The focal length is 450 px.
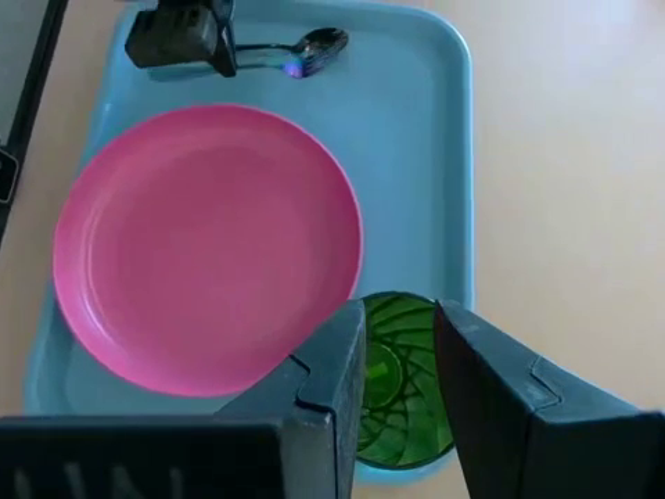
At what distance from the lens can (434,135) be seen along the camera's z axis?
44.4 cm

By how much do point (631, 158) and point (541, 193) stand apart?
0.113 metres

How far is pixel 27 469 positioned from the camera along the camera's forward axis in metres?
0.036

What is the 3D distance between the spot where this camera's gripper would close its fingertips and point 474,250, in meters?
0.330

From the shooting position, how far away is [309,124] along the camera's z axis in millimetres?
446

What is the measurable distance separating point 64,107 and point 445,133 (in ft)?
1.220

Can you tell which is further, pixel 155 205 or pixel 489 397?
pixel 155 205

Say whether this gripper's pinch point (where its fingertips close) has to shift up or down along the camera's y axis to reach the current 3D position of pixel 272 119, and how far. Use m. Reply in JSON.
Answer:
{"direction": "up", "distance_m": 0.136}

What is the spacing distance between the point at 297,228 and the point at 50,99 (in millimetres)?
276

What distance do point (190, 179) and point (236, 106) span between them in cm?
7.8

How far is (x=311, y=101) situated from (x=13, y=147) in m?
0.281

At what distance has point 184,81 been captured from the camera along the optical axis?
1.499 feet

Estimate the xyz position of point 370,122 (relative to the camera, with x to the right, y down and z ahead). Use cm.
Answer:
(3.9, -12.6, 44.7)

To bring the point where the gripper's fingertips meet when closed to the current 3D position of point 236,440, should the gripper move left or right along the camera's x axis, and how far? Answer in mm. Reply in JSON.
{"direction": "left", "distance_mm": 26}

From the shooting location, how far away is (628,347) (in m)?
0.392

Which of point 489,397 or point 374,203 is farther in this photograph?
point 374,203

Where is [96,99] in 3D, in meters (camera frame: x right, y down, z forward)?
(-0.229, -0.147, 0.454)

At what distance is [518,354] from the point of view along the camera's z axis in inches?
2.92

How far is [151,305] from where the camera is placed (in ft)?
1.272

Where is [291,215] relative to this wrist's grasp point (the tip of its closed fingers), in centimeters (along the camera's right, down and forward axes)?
(-5.4, -4.9, 30.4)

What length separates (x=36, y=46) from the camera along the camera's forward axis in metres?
0.472

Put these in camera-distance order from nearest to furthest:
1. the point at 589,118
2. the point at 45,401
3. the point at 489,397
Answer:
the point at 489,397, the point at 45,401, the point at 589,118

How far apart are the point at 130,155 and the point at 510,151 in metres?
0.361

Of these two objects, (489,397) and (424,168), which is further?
(424,168)

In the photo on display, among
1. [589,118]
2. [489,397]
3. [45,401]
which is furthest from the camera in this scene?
[589,118]

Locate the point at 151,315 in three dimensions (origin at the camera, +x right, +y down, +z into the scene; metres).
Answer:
(-0.149, 0.055, 0.385)

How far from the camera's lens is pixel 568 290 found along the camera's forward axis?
40.7 cm
